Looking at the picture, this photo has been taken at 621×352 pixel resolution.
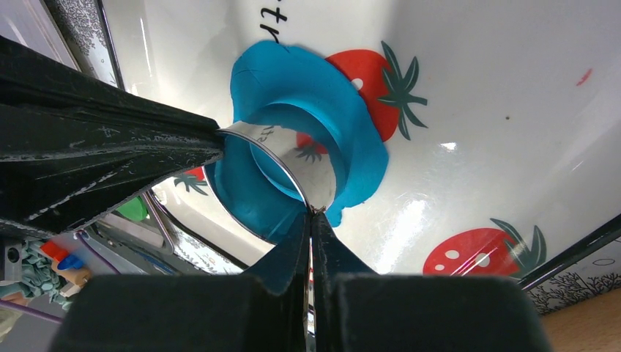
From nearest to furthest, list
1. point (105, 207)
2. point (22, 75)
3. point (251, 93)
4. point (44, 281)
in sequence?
point (22, 75) < point (105, 207) < point (251, 93) < point (44, 281)

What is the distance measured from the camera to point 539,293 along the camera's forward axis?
6.57 inches

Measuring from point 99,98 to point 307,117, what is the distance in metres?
0.086

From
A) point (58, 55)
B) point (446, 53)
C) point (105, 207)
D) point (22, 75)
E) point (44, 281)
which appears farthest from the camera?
point (44, 281)

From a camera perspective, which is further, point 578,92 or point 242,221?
point 242,221

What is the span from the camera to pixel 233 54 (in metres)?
0.166

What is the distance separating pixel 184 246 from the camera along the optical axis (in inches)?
14.65

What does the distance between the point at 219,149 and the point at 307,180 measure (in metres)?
0.045

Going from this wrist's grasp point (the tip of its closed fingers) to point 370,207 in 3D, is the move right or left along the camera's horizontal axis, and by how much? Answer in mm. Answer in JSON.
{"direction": "right", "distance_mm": 34}

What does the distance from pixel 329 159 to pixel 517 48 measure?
0.086 meters

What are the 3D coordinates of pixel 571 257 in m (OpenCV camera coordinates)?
(0.113, 0.034, 0.137)

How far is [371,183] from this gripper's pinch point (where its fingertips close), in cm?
4.3

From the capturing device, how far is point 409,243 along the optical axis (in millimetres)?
187

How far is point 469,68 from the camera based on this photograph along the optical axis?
0.388ft

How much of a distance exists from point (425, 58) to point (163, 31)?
147 mm

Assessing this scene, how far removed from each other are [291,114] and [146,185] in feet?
0.247

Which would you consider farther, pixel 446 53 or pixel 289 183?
pixel 289 183

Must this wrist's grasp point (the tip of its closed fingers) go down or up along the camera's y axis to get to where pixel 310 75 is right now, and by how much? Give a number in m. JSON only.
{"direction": "up", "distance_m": 0.068}

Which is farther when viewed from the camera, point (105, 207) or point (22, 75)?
point (105, 207)

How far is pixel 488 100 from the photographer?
4.77 inches

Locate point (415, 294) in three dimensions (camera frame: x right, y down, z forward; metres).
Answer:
(0.010, 0.012, 0.032)

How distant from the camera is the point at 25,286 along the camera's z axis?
79.2 cm

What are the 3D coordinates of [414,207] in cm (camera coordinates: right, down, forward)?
(5.4, 1.5, 16.9)

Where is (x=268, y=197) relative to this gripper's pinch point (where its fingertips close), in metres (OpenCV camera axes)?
(-0.026, -0.008, 0.040)

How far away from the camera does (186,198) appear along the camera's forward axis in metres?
0.289

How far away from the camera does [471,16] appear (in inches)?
4.26

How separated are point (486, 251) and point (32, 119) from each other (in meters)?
0.195
